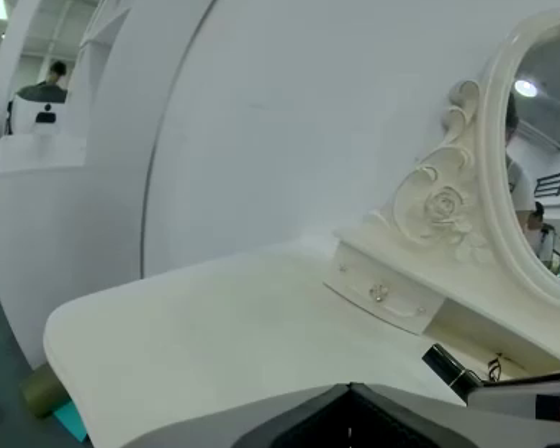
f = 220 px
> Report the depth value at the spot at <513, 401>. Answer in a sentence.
The distance between the lens and the spot at <513, 401> is 2.1 in.
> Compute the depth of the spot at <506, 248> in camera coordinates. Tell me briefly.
The depth of the spot at <506, 248> is 9.1 in.
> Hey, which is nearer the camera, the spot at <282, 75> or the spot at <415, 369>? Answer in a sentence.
Of the spot at <282, 75> and the spot at <415, 369>, the shallower in depth is the spot at <415, 369>.
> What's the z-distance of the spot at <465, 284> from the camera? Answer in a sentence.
From the lens, the spot at <465, 284> is about 10.8 in away.
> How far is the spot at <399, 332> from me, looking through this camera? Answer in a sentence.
In this image, the depth of the spot at <399, 332> is roughly 9.4 in.
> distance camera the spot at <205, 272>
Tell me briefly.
The depth of the spot at <205, 272> is 10.6 in.
